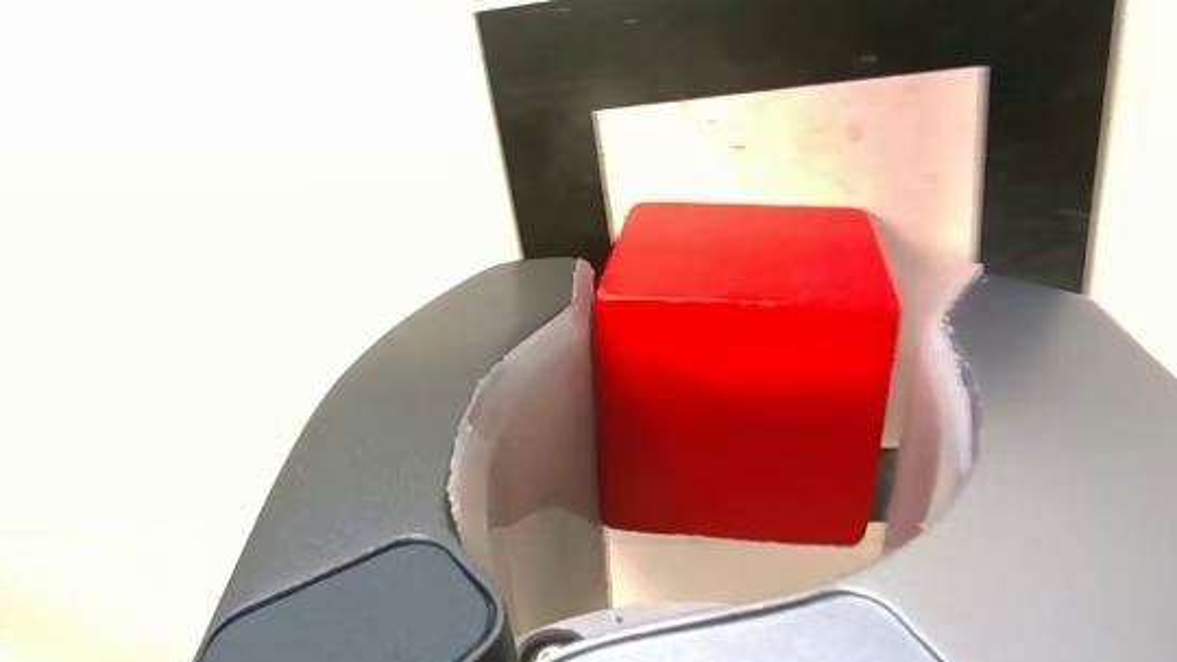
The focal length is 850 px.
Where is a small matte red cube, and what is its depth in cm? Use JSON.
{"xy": [746, 319], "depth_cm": 11.3}
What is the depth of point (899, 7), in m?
0.129
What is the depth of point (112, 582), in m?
0.227
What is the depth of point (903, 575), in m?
0.064
